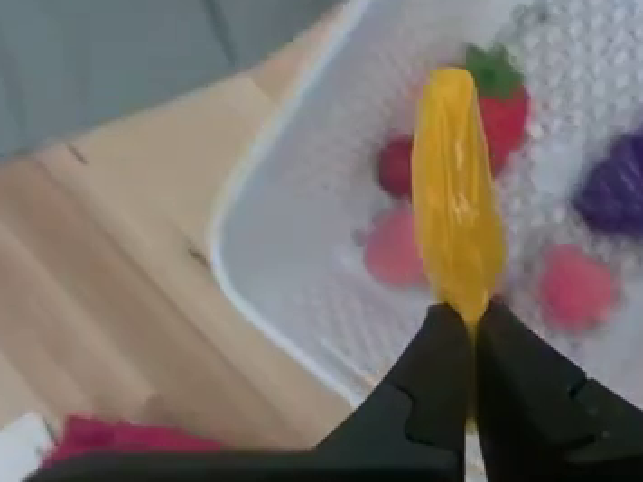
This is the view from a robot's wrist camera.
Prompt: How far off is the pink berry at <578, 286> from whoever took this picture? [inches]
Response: Its depth is about 8.3 in.

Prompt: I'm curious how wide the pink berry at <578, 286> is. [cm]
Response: About 2.7 cm.

